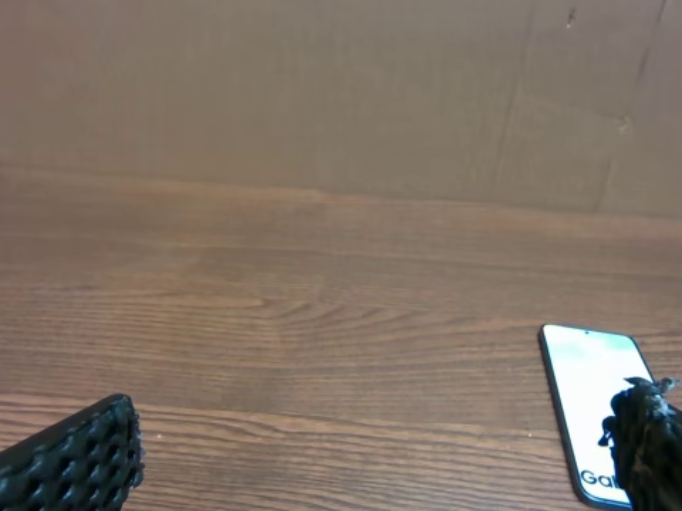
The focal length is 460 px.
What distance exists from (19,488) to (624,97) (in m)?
0.655

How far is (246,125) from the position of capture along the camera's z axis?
1.955 feet

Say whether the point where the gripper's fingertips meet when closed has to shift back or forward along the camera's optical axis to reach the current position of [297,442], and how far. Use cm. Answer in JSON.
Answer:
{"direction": "forward", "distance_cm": 18.9}

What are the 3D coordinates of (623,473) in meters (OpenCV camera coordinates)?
(0.051, 0.040, 0.081)

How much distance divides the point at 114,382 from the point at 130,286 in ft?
0.392

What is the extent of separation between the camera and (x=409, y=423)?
0.300 metres

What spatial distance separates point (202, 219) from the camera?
0.538 metres

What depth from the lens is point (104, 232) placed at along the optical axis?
0.501 metres

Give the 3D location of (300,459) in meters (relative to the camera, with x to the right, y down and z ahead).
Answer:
(-0.024, 0.121, 0.275)

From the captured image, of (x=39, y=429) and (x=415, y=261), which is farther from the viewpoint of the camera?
(x=415, y=261)

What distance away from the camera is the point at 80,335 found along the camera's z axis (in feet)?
1.183

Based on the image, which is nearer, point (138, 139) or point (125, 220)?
point (125, 220)

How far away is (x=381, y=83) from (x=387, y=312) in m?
0.304

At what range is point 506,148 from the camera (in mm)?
583

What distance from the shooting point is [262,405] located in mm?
309

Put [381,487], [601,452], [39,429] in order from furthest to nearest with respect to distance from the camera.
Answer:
1. [39,429]
2. [381,487]
3. [601,452]

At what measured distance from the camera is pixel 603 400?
0.311 m

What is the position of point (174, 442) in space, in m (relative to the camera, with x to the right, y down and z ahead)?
(-0.100, 0.113, 0.282)

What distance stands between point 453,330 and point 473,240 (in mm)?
169

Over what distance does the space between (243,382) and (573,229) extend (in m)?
0.443

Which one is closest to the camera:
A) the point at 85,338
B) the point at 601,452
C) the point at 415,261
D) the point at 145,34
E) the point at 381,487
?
the point at 601,452

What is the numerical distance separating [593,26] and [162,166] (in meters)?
0.559

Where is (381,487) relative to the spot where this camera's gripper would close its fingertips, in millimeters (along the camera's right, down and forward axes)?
(19, 98, 165)

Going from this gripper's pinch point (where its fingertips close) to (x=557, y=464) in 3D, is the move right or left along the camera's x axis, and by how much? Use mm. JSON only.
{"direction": "right", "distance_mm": 129}

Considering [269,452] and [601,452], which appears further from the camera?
[269,452]

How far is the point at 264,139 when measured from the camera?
0.603 meters

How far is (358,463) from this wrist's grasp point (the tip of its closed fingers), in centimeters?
19.9
